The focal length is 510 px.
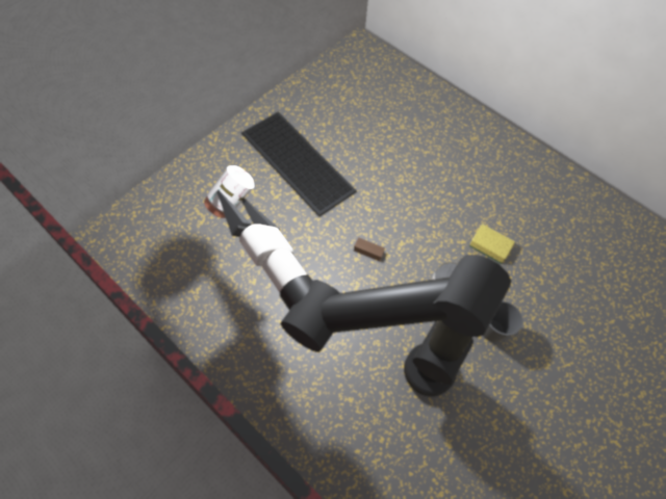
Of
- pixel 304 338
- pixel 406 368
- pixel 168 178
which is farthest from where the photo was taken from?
pixel 168 178

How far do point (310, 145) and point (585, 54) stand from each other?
0.74 metres

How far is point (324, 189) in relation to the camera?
1368 millimetres

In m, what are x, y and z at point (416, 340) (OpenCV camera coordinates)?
(0.196, 0.213, 1.193)

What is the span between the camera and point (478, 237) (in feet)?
4.25

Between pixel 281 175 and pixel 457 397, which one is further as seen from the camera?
pixel 281 175

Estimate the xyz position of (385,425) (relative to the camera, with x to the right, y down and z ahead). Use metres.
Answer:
(0.113, 0.380, 1.100)

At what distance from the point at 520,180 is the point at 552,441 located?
2.266 feet

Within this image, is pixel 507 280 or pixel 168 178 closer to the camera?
pixel 507 280

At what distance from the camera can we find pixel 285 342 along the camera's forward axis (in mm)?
1181

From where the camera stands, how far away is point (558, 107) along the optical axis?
1433 millimetres

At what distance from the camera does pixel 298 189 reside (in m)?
1.37

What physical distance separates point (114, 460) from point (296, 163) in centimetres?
128.7

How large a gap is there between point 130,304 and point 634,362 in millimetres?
1102

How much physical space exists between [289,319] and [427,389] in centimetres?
41.0

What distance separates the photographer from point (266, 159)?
55.74 inches

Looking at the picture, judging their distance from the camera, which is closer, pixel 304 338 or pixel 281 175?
pixel 304 338

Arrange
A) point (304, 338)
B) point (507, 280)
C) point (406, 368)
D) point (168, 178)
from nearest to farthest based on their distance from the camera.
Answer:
1. point (507, 280)
2. point (304, 338)
3. point (406, 368)
4. point (168, 178)

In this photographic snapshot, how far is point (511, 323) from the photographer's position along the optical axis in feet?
3.85

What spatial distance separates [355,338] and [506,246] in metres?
0.45

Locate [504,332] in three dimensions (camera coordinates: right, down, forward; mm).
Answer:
(404, 195, 1204)

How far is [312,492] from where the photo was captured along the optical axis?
0.65 meters

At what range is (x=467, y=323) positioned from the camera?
772 millimetres
